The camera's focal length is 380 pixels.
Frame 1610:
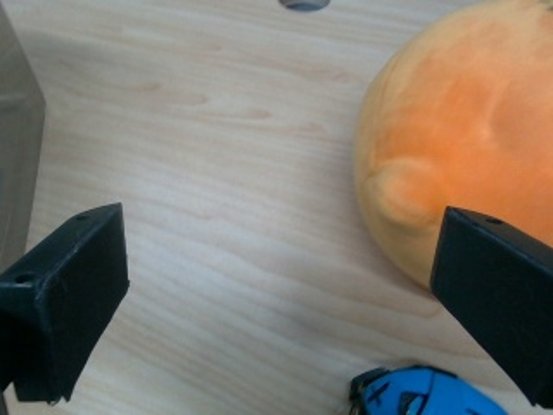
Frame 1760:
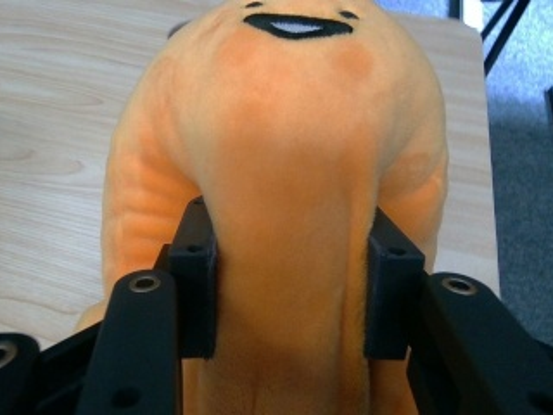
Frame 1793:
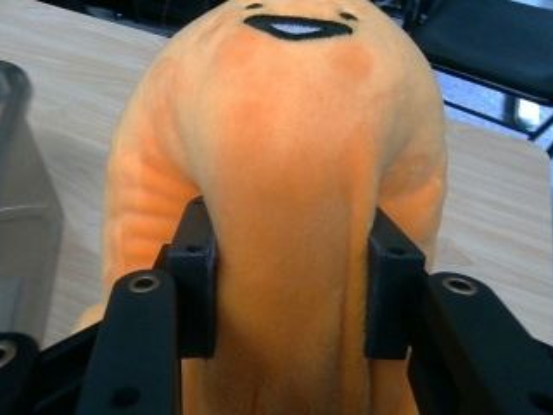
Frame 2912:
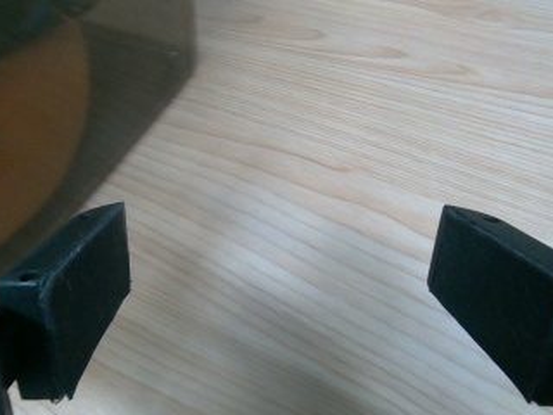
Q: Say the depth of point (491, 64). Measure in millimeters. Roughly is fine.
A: 218 millimeters
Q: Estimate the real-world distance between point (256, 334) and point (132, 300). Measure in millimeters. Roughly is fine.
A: 50 millimeters
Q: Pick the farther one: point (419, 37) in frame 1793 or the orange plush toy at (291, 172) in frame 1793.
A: point (419, 37) in frame 1793
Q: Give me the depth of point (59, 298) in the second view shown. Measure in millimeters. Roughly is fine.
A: 203 millimeters
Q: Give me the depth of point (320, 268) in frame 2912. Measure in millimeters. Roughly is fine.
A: 150 millimeters
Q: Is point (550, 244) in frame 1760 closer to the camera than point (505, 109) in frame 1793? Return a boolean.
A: true
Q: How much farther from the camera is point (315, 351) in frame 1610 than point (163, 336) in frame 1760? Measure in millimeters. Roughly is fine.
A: 122 millimeters
